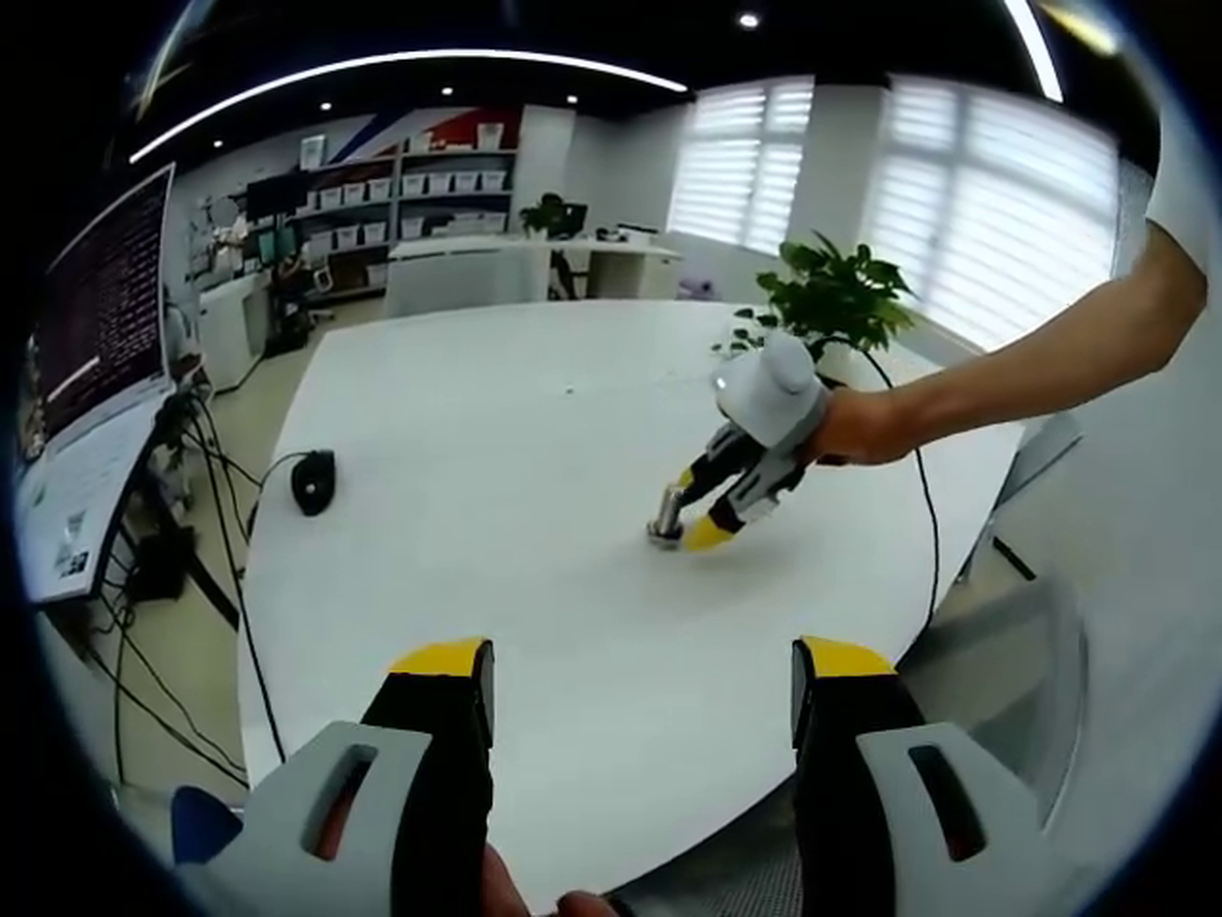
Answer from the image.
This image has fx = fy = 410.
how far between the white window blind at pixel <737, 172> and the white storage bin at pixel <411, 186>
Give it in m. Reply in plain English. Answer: roughly 3.274m
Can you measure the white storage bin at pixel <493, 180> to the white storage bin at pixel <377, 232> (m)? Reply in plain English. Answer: Roughly 1.390m in a straight line.
